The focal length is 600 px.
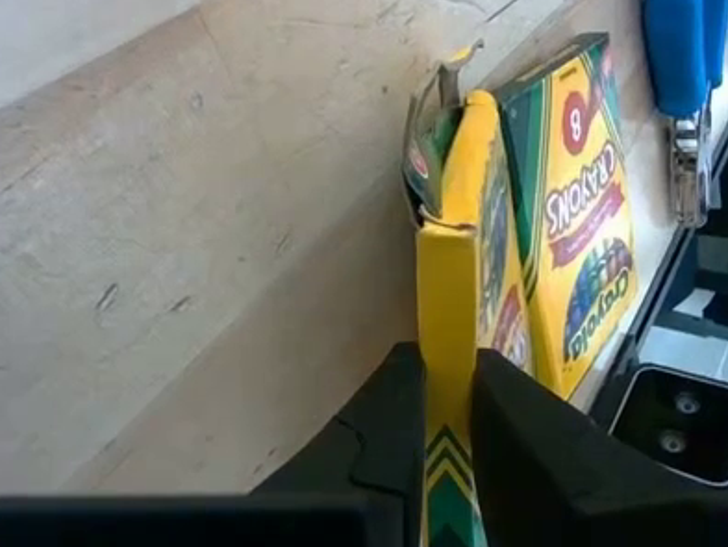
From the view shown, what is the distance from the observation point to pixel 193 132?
9.2 cm

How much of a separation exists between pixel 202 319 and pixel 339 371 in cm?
3.6

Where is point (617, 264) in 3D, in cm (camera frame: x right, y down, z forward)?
(9.2, -0.3, 21.3)

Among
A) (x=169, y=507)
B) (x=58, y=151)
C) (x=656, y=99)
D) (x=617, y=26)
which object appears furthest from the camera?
(x=656, y=99)

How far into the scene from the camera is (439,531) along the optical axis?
3.71 inches

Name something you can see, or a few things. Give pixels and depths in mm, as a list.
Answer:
- crayon box (452, 260): 88 mm

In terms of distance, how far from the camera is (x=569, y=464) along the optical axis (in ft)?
0.209

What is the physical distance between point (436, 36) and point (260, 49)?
0.052 m

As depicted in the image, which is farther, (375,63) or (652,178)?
(652,178)

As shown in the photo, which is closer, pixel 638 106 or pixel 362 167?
pixel 362 167

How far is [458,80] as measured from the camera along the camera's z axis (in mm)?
143

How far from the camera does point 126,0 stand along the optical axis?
0.082m

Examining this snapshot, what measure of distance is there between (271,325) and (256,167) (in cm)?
2.8

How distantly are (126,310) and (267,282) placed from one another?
2.6cm

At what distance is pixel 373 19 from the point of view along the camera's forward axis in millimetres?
119

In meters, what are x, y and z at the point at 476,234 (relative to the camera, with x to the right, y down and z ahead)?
(0.017, -0.006, 0.089)

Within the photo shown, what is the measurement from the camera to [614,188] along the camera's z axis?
0.201m

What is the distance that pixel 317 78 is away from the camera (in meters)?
0.110
